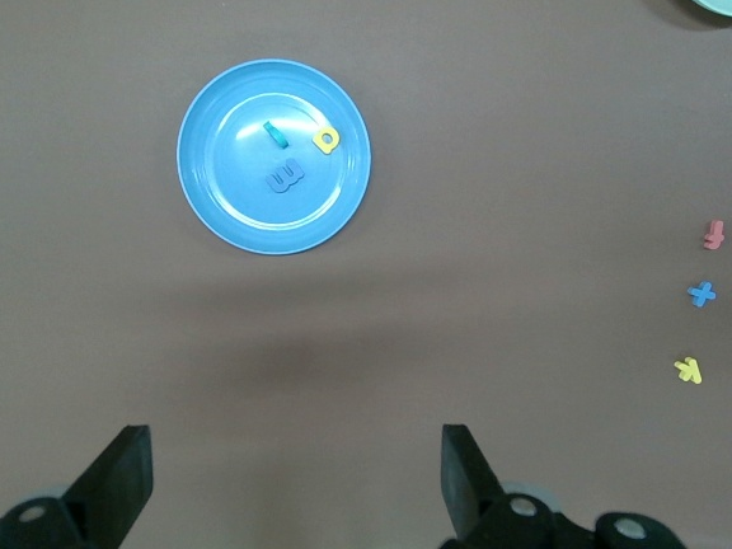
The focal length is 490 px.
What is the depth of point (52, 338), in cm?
54.6
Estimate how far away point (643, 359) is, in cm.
58.1
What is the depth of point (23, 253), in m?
0.53
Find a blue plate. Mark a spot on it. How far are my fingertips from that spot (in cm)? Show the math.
Where the fingertips would meet: at (298, 435), depth: about 16.4 cm
Blue plate: at (276, 192), depth: about 52.4 cm
Forward = object depth - fingertip depth = 52.4 - 16.4 = 36.0 cm
Right of the fingertips: about -4.6 cm
Down from the fingertips: about -12.3 cm
Distance = sqrt(forward^2 + right^2 + down^2) = sqrt(36.0^2 + (-4.6)^2 + (-12.3)^2) = 38.3 cm
